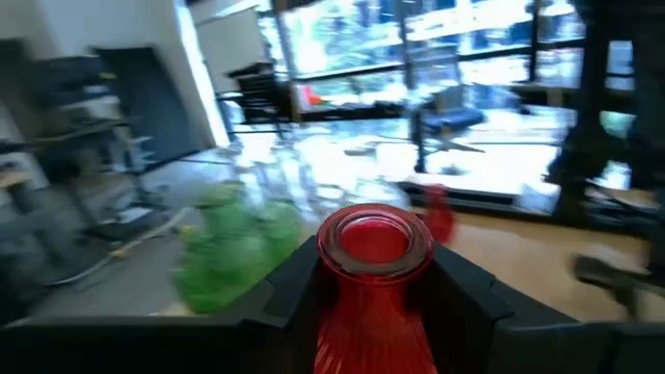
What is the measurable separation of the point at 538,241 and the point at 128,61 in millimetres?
4712

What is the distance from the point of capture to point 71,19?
3408mm

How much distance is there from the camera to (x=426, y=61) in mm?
3249

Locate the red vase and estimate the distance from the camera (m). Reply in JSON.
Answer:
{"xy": [370, 291], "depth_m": 0.084}

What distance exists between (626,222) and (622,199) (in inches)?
3.21

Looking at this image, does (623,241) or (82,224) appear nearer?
(623,241)

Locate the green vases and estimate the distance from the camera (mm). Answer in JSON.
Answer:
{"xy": [231, 249], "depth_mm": 288}

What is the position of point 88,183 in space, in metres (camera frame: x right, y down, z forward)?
(-2.515, -0.070, 3.393)

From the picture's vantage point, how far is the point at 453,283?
74 mm

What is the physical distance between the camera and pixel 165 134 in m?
4.408

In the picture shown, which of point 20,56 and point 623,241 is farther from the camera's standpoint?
point 20,56

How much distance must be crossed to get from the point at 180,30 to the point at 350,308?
5242mm

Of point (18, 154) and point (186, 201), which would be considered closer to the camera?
point (18, 154)

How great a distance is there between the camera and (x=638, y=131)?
0.402 metres

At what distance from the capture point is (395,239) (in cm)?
9.5

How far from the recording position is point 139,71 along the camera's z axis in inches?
161.73

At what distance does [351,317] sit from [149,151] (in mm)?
4769

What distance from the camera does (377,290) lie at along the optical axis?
0.084 meters

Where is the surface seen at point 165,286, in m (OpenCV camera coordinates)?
(-1.092, 0.616, 2.147)
